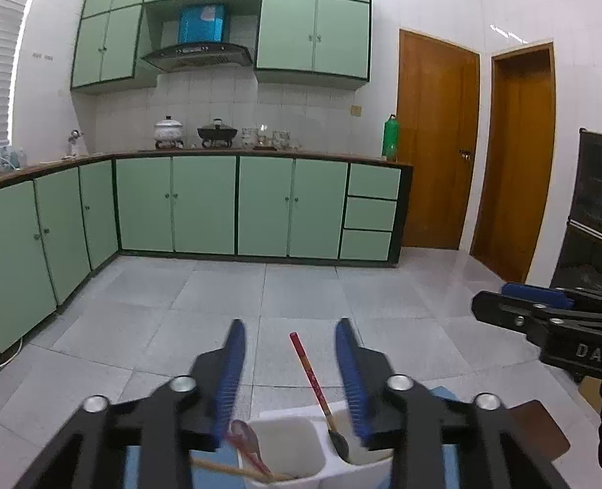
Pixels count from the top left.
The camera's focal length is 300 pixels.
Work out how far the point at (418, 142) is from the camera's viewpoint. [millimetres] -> 2334 millimetres.
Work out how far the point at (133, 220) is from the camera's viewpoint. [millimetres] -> 1908 millimetres.
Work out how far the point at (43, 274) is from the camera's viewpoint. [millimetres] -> 1060 millimetres.
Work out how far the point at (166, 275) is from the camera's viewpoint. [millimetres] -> 1772 millimetres.
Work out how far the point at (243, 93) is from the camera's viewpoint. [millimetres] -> 2126 millimetres.
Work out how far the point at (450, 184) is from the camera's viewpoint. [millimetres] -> 2480 millimetres.
